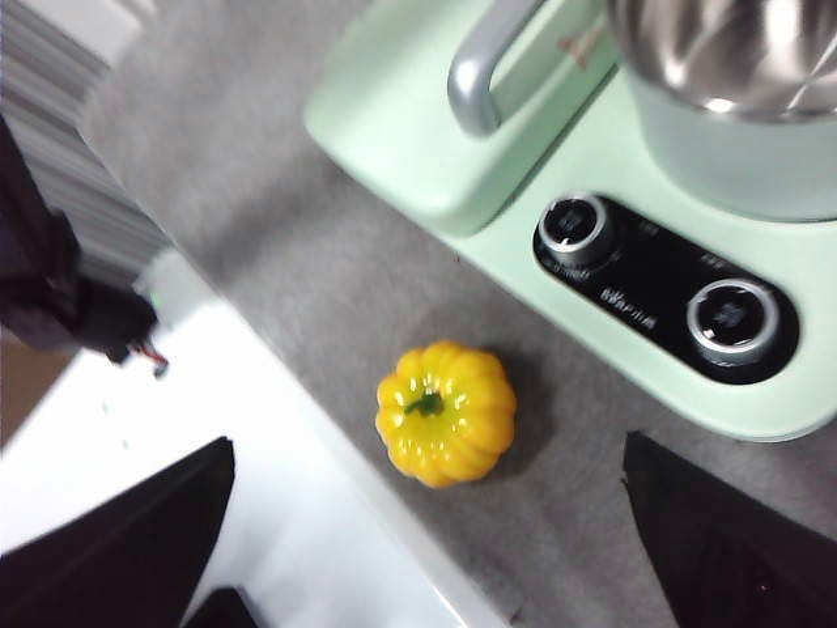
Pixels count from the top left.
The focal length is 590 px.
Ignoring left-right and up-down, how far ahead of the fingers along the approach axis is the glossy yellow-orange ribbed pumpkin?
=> 17.2 centimetres
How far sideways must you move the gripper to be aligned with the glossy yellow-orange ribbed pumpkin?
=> right by 0.9 centimetres
